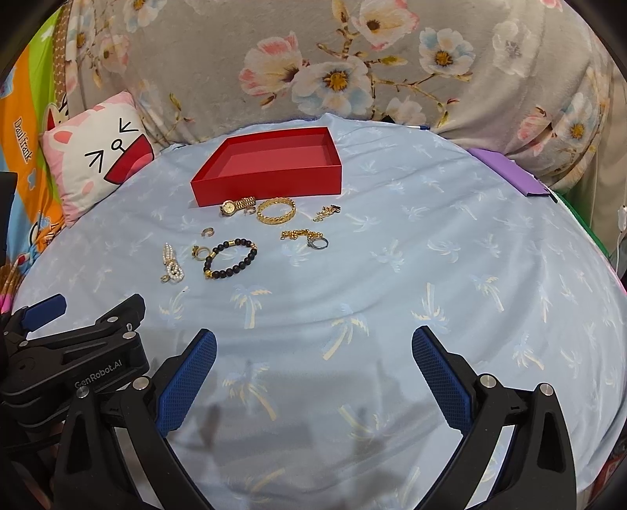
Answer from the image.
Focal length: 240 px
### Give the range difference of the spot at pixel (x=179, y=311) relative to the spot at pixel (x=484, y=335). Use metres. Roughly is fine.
0.04

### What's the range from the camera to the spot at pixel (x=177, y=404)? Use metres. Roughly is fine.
0.07

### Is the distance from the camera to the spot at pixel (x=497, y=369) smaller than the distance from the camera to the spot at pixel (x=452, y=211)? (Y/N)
Y.

